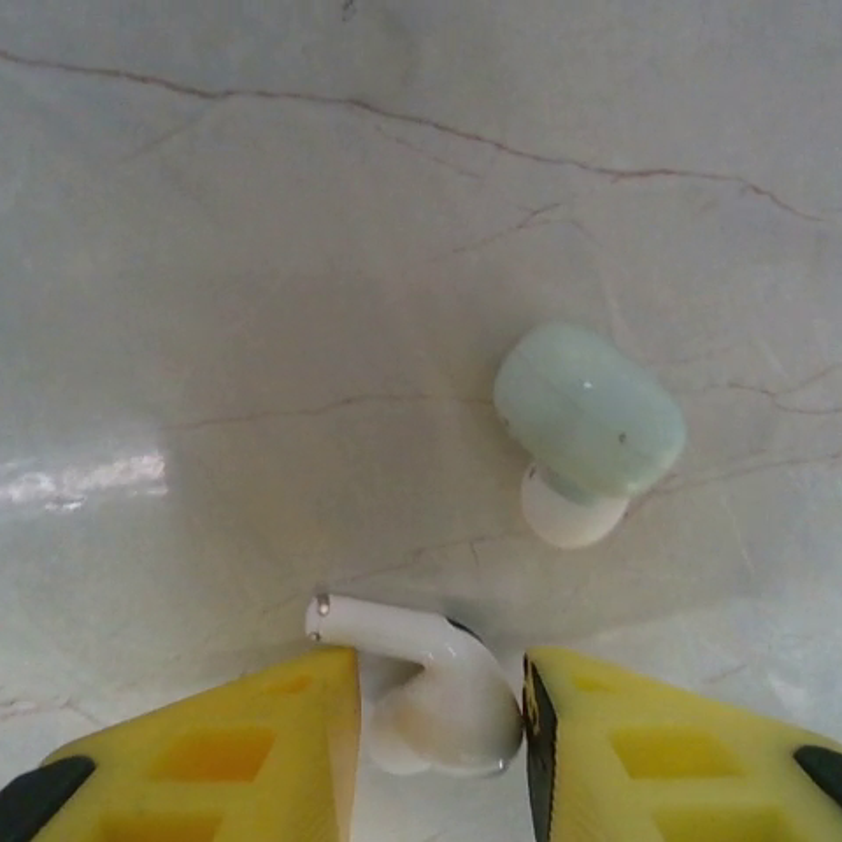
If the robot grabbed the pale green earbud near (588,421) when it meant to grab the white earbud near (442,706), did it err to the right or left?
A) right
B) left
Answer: A) right
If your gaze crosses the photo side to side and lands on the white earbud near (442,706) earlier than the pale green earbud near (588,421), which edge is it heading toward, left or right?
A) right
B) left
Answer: A) right
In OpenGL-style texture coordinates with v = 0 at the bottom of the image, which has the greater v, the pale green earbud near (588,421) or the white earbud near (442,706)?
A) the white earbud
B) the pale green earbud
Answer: B) the pale green earbud
